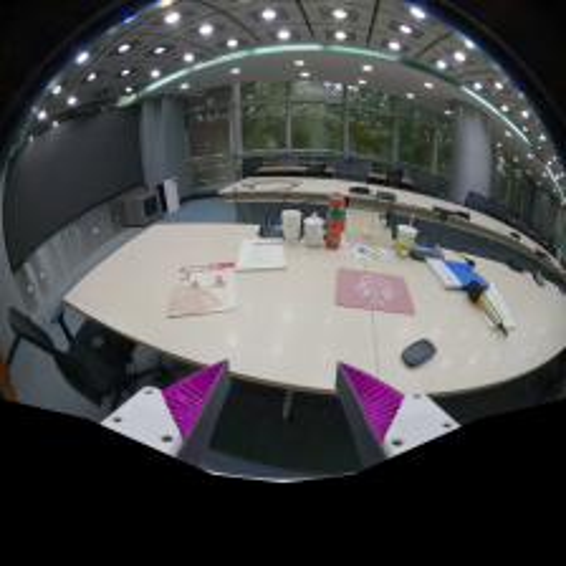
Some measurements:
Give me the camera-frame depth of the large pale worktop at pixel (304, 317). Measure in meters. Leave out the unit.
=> 0.591
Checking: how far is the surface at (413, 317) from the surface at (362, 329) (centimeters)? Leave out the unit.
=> 18.2
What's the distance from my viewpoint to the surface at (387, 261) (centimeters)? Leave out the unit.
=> 84.1
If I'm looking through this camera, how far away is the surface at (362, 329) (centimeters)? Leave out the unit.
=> 54.6
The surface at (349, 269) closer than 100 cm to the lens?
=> Yep
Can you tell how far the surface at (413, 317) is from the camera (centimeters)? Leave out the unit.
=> 57.2
